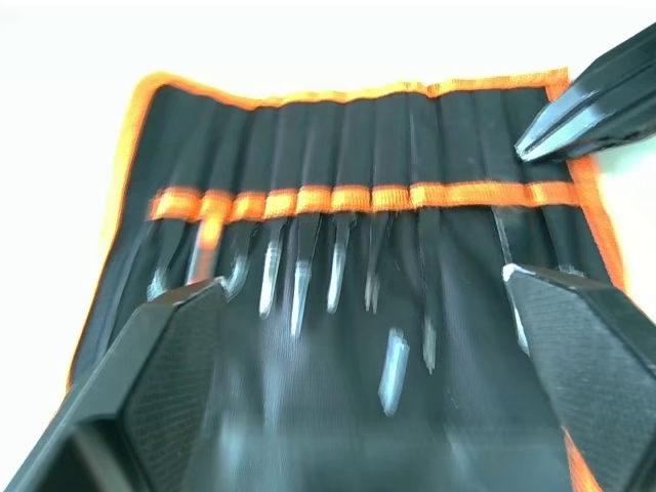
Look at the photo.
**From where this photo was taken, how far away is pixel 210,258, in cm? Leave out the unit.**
16.2

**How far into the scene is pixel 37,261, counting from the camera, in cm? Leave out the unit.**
17.1

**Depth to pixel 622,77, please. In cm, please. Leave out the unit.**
13.7

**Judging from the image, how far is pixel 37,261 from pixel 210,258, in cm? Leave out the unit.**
7.8

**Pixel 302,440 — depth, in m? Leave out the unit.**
0.126

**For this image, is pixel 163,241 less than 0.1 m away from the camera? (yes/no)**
No.

